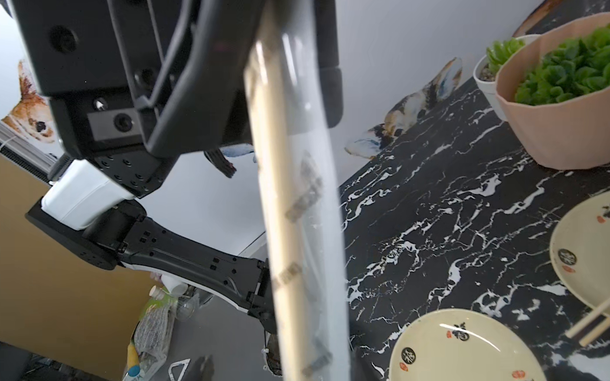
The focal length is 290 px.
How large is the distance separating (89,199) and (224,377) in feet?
1.443

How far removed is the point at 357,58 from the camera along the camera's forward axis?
1.988ft

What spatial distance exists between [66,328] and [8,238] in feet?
1.229

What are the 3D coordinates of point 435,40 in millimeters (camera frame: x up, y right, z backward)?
(282, 260, -629)

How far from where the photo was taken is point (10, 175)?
0.650 meters

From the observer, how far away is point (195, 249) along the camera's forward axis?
38.5cm

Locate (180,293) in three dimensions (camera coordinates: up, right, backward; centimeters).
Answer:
(-26.8, -34.9, -77.1)

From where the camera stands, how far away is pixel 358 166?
0.735 metres

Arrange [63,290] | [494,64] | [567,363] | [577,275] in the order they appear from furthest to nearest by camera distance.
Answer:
[63,290]
[494,64]
[577,275]
[567,363]

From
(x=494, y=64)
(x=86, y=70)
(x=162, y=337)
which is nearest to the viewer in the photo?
(x=86, y=70)

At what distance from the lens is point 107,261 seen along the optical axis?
340 mm

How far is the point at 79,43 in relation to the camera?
77 mm

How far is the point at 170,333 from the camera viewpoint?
2.359 feet

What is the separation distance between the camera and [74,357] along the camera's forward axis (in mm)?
981

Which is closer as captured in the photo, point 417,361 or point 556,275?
point 556,275

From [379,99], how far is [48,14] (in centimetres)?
64.7

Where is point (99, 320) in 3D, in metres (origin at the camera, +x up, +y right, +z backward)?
(-0.420, -0.711, -0.926)

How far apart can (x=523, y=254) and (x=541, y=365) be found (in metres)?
0.118

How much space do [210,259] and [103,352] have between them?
3.269 feet

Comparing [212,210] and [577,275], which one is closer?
[577,275]

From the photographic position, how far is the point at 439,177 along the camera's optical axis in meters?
0.526

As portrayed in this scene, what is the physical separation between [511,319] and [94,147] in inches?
16.45

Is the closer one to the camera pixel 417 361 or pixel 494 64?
pixel 417 361
